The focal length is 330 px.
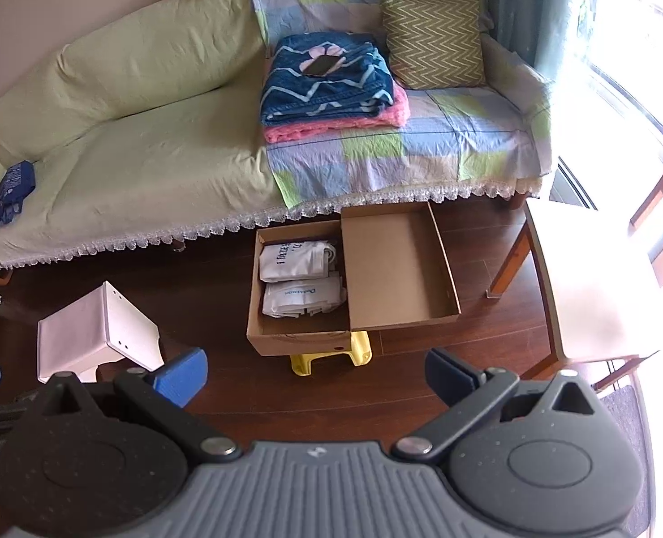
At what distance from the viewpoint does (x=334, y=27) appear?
1.036 m

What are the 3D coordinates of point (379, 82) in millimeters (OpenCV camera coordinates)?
(135, -512, 821)

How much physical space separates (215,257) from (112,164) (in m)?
0.562

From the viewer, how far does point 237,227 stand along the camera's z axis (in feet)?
3.666

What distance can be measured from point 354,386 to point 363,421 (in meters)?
0.108

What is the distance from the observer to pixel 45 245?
105.6 centimetres

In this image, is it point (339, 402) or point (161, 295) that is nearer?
point (339, 402)

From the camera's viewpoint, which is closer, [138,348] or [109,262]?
[138,348]

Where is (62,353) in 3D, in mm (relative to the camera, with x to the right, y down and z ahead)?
(-789, 246, 734)

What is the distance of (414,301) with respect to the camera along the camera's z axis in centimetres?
75.4

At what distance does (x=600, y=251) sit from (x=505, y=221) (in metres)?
0.650

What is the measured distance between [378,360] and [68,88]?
69.48 inches

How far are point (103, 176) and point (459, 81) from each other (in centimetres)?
134.9

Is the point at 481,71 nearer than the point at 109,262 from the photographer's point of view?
Yes

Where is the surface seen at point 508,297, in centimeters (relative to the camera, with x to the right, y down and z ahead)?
(62.2, 9.6, 106.6)

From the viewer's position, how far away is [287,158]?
0.939 metres

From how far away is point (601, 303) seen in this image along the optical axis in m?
0.551

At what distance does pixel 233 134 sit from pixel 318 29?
540mm

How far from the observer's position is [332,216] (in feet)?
3.711

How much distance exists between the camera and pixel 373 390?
37.01 inches

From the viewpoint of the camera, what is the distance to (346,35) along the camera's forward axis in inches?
40.35
